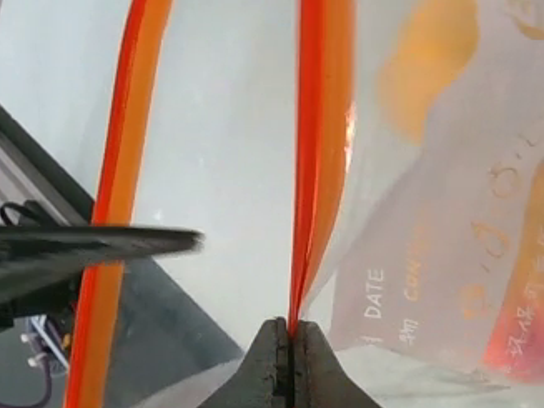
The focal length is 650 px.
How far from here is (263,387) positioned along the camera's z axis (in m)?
0.10

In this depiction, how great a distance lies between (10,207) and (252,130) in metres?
0.29

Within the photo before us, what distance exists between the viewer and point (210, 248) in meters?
0.51

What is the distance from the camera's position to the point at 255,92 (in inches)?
18.90

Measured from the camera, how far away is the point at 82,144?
63.5cm

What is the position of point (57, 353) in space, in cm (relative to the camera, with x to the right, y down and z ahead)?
(-21.8, 15.3, 66.0)

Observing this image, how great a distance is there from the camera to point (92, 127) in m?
0.62

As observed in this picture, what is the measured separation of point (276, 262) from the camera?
0.47 m

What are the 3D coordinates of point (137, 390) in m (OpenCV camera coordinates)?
(-0.121, 0.167, 0.577)

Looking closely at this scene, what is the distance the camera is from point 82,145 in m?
0.64

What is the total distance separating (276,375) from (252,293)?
38.0 cm

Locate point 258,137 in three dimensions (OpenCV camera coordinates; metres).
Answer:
(-0.009, -0.047, 0.478)

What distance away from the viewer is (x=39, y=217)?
66.8cm

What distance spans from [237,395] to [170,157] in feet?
1.51

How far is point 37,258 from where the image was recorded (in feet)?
0.46

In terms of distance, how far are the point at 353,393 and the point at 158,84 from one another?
485 millimetres

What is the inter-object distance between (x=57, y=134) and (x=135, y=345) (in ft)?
0.77
